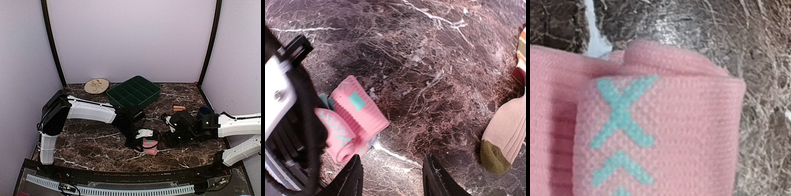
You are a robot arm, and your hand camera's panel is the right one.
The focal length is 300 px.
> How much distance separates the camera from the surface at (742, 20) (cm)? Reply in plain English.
The surface at (742, 20) lies at roughly 13.8cm from the camera.
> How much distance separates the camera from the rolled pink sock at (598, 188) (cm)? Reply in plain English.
The rolled pink sock at (598, 188) lies at roughly 6.0cm from the camera.
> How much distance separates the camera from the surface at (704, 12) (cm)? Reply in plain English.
The surface at (704, 12) lies at roughly 13.3cm from the camera.
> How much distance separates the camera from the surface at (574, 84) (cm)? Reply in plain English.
The surface at (574, 84) lies at roughly 8.0cm from the camera.
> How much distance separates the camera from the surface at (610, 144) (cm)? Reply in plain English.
The surface at (610, 144) lies at roughly 6.0cm from the camera.
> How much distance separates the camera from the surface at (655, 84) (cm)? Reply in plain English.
The surface at (655, 84) lies at roughly 6.1cm from the camera.
